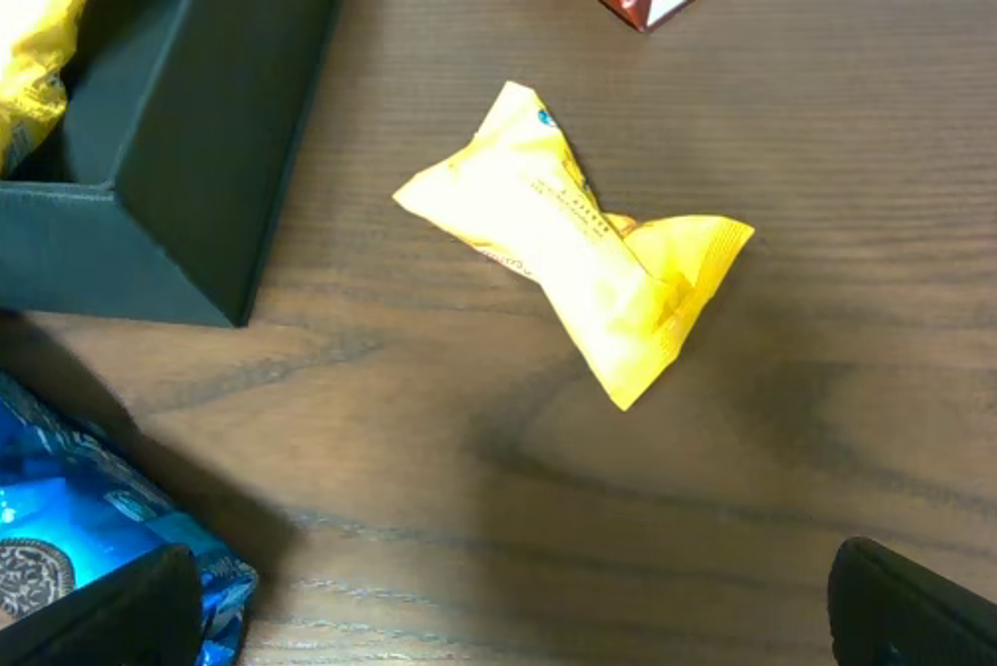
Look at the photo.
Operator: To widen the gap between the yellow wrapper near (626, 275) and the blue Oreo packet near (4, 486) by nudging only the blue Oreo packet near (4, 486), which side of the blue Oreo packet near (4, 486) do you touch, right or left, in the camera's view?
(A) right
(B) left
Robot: A
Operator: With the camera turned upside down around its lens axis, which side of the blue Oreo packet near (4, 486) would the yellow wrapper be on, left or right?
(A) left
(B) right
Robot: A
